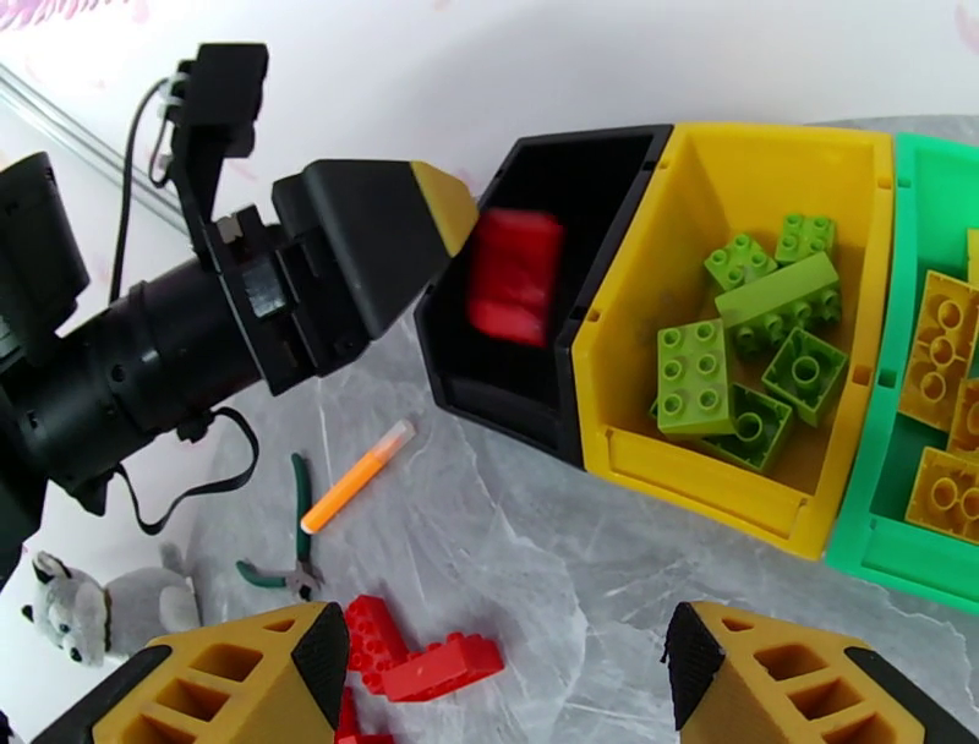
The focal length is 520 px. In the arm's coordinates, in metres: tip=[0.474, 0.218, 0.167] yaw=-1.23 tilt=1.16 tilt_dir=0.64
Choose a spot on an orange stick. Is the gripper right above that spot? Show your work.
Orange stick: pixel (357, 475)
Where the gripper would land: (705, 641)
Offset right in the picture ≈ -0.235 m
Offset up in the picture ≈ 0.137 m
Picture right, in the arm's axes = (cos(yaw), sin(yaw)) = (cos(-1.23), sin(-1.23)) = (0.334, -0.942)
Picture up, in the arm's axes = (-sin(yaw), cos(yaw)) = (0.942, 0.334)
Move = offset right × picture right + offset up × picture up = -0.235 × (0.334, -0.942) + 0.137 × (0.942, 0.334) = (0.051, 0.267) m
Goal = tip + move = (0.474, 0.218) + (0.051, 0.267) = (0.525, 0.485) m
Length of the move = √(0.051² + 0.267²) = 0.272 m
Lined up (within 0.02 m)? 0.272 ≥ 0.02, so no
